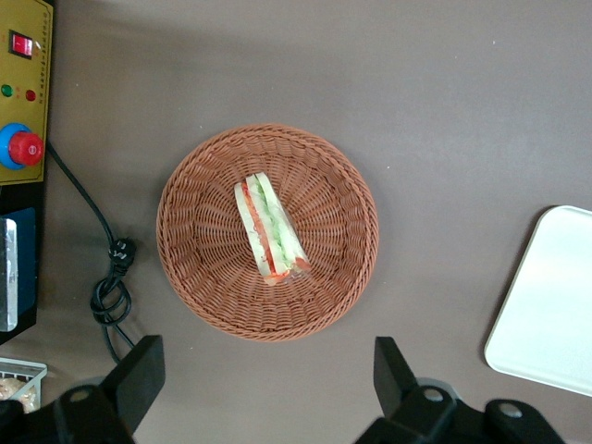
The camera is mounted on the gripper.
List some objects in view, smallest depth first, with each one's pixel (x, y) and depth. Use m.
1. wrapped sandwich: [277, 252], 0.425 m
2. yellow control box: [26, 30], 0.441 m
3. brown wicker basket: [204, 253], 0.525 m
4. white tray: [542, 331], 0.537 m
5. black power cable: [110, 303], 0.562 m
6. white plastic basket: [31, 374], 0.569 m

